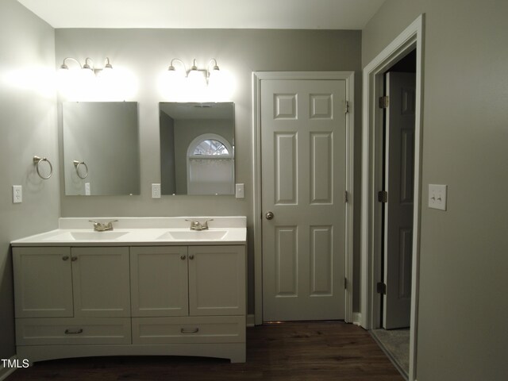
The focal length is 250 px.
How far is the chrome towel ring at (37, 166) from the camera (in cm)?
190.7
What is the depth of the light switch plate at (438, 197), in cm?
124.9
